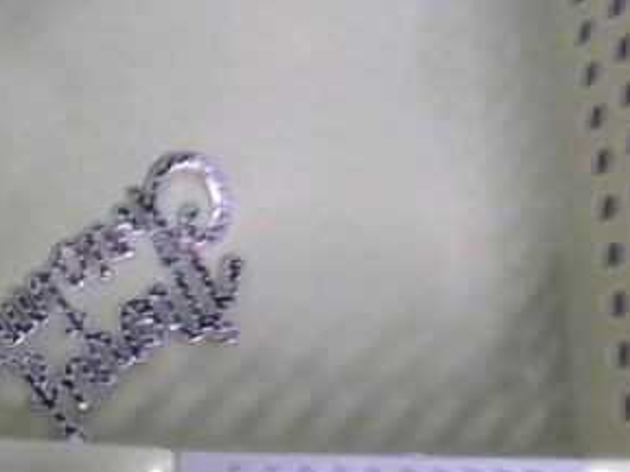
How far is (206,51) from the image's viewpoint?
0.264 m

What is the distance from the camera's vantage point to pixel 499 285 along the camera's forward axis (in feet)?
0.884

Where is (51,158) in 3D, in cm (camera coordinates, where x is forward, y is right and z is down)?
(23.7, -7.4, -2.2)

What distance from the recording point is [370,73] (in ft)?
0.919

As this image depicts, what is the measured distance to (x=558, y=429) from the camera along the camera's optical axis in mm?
260

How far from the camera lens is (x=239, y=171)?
25.4 cm

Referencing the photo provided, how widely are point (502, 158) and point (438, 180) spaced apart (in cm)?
2.5

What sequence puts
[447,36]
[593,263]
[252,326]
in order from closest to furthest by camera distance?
[252,326] < [593,263] < [447,36]

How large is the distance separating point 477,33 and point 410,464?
0.605ft

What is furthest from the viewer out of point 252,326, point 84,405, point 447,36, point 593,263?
point 447,36

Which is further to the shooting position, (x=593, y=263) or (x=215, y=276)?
(x=593, y=263)

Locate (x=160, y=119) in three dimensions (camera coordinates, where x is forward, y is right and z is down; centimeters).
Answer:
(25.1, -4.5, -3.4)

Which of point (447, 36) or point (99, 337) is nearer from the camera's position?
point (99, 337)

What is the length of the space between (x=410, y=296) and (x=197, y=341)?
0.066m

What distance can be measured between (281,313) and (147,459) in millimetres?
107

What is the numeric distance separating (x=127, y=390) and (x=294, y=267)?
6.0cm

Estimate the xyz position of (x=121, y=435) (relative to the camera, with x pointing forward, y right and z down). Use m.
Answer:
(0.218, -0.051, 0.052)

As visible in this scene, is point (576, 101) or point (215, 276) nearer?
point (215, 276)

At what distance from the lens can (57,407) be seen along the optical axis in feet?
0.705

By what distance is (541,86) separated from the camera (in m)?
0.298

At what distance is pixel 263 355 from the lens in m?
0.238

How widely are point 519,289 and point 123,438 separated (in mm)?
129

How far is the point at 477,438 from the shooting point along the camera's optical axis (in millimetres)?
251
